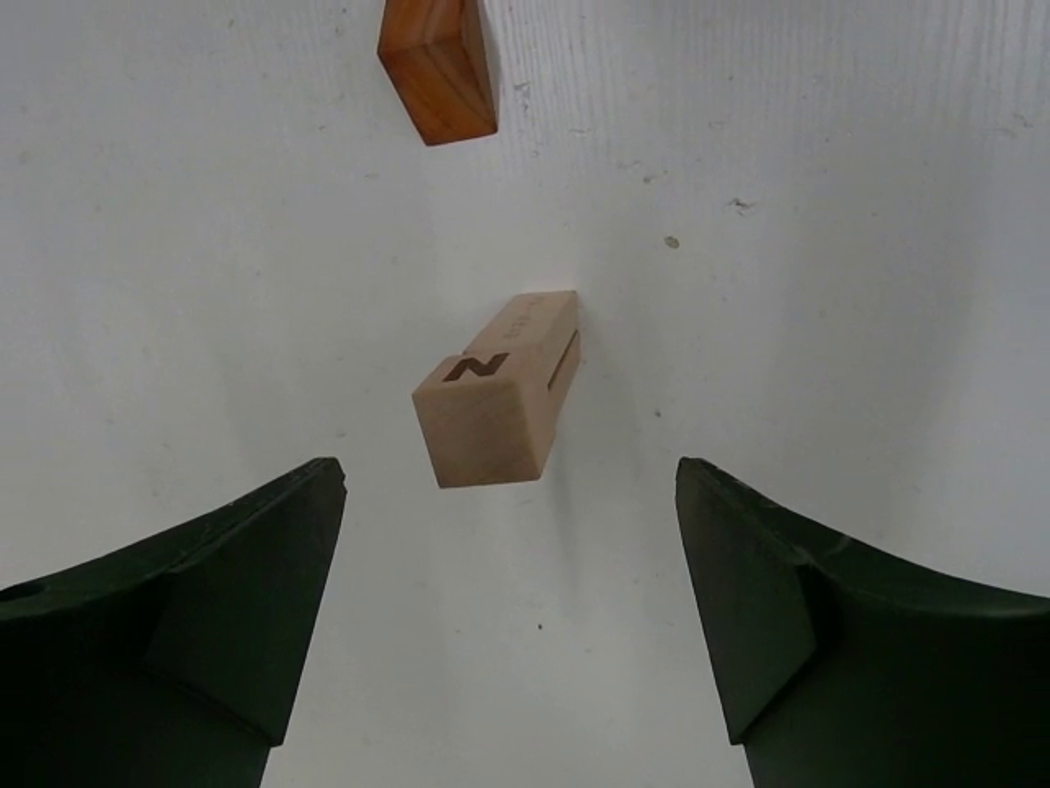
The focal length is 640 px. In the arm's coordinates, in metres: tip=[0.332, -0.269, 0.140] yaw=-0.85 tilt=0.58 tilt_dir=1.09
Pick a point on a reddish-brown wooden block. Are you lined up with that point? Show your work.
Reddish-brown wooden block: at (432, 41)
Where the gripper would land: (527, 435)
Error right in the image: about -0.046 m
Error up in the image: about 0.105 m
Image right, in the arm's axes = (cos(yaw), sin(yaw)) = (cos(-0.85), sin(-0.85)) = (0.660, -0.751)
Image up, in the arm's axes = (-sin(yaw), cos(yaw)) = (0.751, 0.660)
Move = error right * image right + error up * image up = -0.046 * (0.660, -0.751) + 0.105 * (0.751, 0.660) = (0.048, 0.104) m
Goal = tip + move = (0.332, -0.269) + (0.048, 0.104) = (0.380, -0.165) m
Distance to move = sqrt(0.048^2 + 0.104^2) = 0.115 m
Lined up (within 0.02 m)? 0.115 >= 0.02, so no
